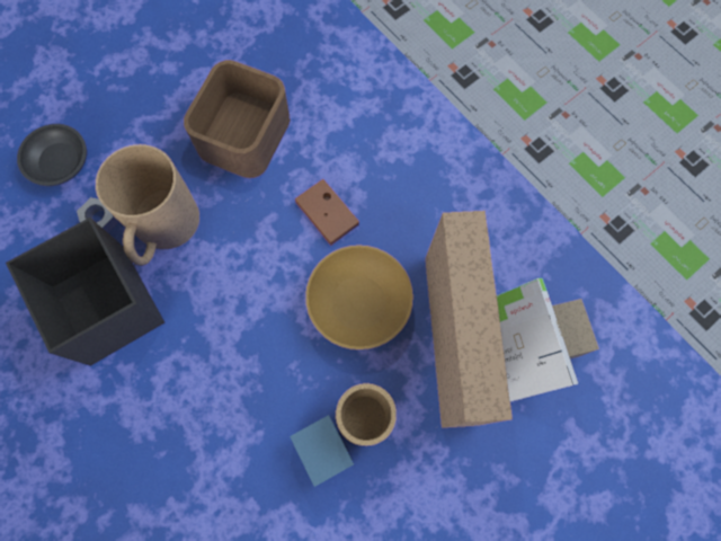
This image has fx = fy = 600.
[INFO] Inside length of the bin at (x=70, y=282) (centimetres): 10.6
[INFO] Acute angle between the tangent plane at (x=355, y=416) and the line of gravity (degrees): 90
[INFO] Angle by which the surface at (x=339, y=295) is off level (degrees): 1
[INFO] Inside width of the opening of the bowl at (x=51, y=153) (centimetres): 7.7
